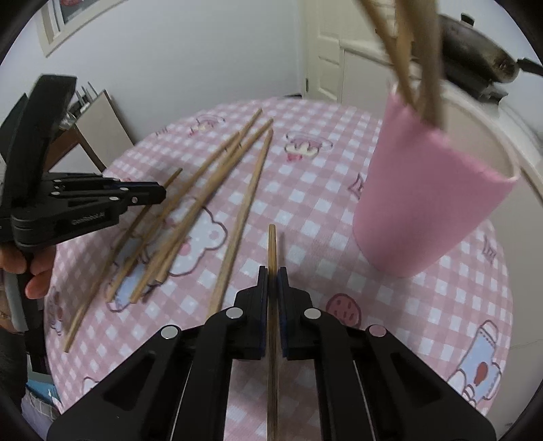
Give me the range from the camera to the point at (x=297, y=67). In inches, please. 50.7 inches.
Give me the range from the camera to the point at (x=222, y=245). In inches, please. 6.3 inches.
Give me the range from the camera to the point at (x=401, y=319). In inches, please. 4.4 inches.
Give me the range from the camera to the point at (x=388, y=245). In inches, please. 4.4 inches.
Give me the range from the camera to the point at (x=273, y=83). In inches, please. 53.2 inches.
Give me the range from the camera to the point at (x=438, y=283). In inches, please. 4.7 inches.
